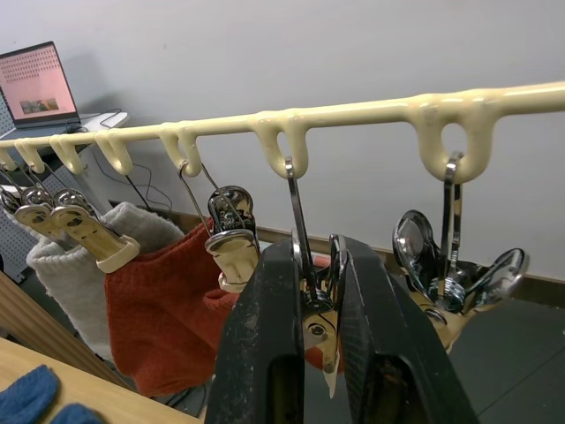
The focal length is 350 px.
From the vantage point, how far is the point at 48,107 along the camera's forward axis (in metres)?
1.05

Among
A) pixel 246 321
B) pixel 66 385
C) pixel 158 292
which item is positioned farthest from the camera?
pixel 66 385

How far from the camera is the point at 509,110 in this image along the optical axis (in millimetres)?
74

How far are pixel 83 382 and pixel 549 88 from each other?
41.9 cm

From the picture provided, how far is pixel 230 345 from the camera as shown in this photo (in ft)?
0.21

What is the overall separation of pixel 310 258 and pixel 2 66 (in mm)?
1410

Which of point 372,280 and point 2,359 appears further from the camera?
point 2,359

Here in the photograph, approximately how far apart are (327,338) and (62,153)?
14.4cm

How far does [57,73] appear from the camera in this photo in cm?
98.8

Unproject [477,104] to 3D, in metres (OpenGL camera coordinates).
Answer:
(0.043, 0.023, -0.075)

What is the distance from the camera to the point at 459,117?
0.253ft

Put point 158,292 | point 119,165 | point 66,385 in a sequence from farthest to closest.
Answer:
point 66,385
point 158,292
point 119,165

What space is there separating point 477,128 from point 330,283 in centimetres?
5.3

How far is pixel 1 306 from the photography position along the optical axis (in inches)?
18.33

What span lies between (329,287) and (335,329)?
1.4 centimetres

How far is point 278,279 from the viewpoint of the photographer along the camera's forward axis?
76 mm

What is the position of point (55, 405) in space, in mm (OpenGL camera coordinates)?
(-218, -186, -325)

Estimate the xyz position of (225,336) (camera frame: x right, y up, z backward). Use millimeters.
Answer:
(-11, -25, -67)

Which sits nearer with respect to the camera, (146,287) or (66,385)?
(146,287)

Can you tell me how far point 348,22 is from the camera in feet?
2.35

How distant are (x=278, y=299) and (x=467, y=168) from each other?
0.06 metres

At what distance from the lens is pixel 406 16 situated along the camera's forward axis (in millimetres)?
669
